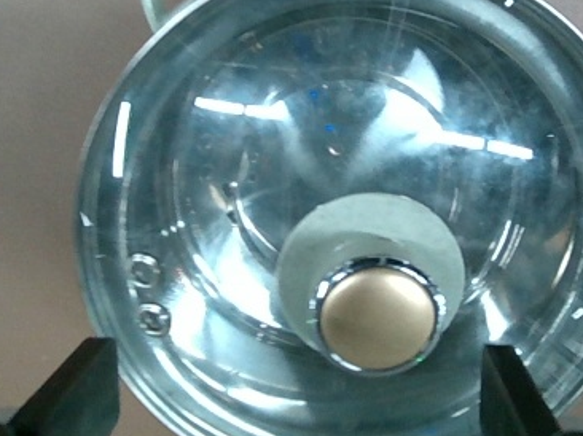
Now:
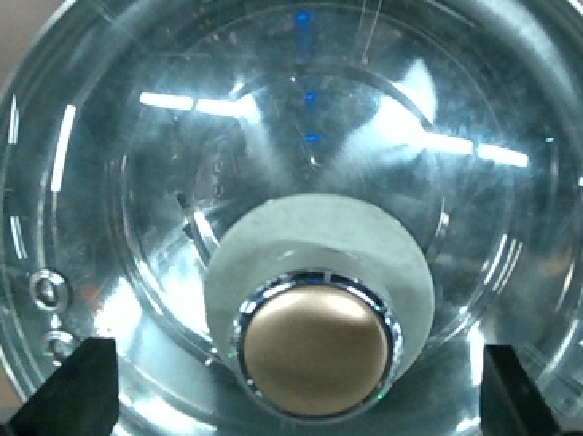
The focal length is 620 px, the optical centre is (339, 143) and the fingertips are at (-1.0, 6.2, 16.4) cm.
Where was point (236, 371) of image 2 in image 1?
[311, 337]
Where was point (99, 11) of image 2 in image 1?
[178, 41]
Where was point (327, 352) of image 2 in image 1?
[388, 320]
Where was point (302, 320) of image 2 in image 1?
[369, 295]
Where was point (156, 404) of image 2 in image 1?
[220, 369]
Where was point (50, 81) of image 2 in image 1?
[136, 98]
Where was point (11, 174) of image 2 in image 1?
[104, 175]
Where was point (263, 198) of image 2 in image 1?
[306, 190]
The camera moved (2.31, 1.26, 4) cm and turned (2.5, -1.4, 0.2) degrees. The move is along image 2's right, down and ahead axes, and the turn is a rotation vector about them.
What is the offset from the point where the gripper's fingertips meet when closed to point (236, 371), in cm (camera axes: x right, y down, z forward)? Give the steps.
In image 1: (311, 337)
Lens distortion: small
With the camera's turn undone = (311, 337) rotated by (-2.5, 1.4, -0.2) degrees = (327, 367)
Shift in x = 327 - 236 = 91 px
Pixels from centre = 327 - 339 = -12 px
Depth = (focal length * move right - pixels from centre * move ahead) / shift = (620 * 2.31 - (-12) * 4) / 91 = (1432.2 - (-48)) / 91 = 1480.2 / 91 = 16.3 cm
Right of the camera = (x - centre x) * depth / focal length = (236 - 339) * 16.3 / 620 = -2.7 cm
Down from the camera = (y - centre y) * depth / focal length = (371 - 143) * 16.3 / 620 = 6.0 cm
Offset = (right, down, depth) - fingertips = (-2.7, 6.0, 16.3) - (-1.0, 6.2, 16.4) = (-1.7, -0.2, -0.1) cm
Is that point where the fingertips would close? yes
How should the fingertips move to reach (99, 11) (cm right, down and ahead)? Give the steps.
In image 1: (178, 41)
Lens distortion: small
With the camera's turn undone = (178, 41) rotated by (-2.5, 1.4, -0.2) degrees = (195, 70)
Shift in x = 195 - 99 = 96 px
Pixels from centre = 195 - 339 = -144 px
Depth = (focal length * move right - pixels from centre * move ahead) / shift = (620 * 2.31 - (-144) * 4) / 96 = (1432.2 - (-576)) / 96 = 2008.2 / 96 = 20.9 cm
Right of the camera = (x - centre x) * depth / focal length = (99 - 339) * 20.9 / 620 = -8.1 cm
Down from the camera = (y - centre y) * depth / focal length = (11 - 143) * 20.9 / 620 = -4.4 cm
Offset = (right, down, depth) - fingertips = (-8.1, -4.4, 20.9) - (-1.0, 6.2, 16.4) = (-7.1, -10.6, 4.5) cm
Is that point where the fingertips would close? no
